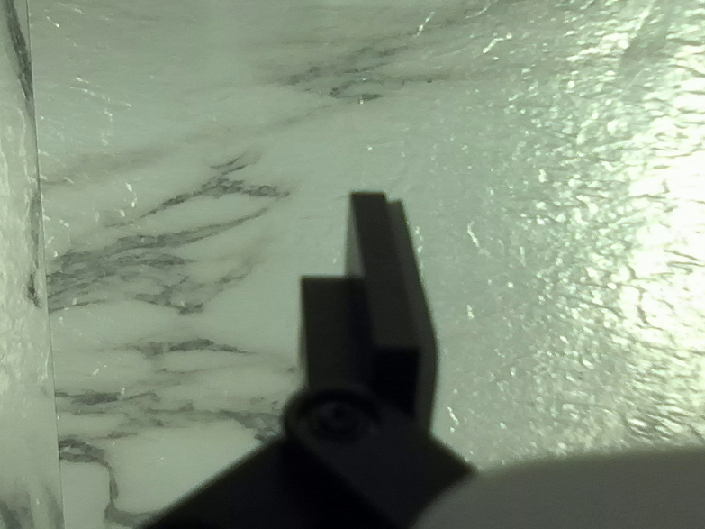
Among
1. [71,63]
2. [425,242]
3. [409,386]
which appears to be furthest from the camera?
[425,242]

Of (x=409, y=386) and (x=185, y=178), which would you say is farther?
(x=185, y=178)

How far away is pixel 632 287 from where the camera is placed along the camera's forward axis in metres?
0.357

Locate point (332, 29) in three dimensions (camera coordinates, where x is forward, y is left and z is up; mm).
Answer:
(321, 7, 78)

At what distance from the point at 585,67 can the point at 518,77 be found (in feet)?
0.074

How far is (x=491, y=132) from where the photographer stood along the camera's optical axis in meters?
0.336

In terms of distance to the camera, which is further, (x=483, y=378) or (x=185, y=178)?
(x=483, y=378)

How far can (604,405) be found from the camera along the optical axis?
0.370 m

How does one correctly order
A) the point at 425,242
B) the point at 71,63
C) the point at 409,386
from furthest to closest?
1. the point at 425,242
2. the point at 71,63
3. the point at 409,386

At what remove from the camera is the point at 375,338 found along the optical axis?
11.0cm

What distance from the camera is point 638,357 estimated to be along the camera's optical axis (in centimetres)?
36.5

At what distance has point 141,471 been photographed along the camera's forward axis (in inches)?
14.33

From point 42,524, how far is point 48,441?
36mm

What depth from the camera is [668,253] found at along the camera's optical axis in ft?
1.162

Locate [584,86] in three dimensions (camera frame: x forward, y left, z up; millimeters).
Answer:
(333, -77, 60)

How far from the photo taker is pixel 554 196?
34.5cm

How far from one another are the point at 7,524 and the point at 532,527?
0.337 meters

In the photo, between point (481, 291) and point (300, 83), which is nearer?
point (300, 83)

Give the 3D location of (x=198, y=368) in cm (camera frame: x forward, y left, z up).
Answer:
(35.3, 5.7, -3.8)

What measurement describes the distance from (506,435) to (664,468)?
29.8 centimetres

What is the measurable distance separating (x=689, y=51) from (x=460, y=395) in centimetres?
14.3

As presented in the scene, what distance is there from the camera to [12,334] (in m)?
0.344

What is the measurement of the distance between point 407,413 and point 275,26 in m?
0.232
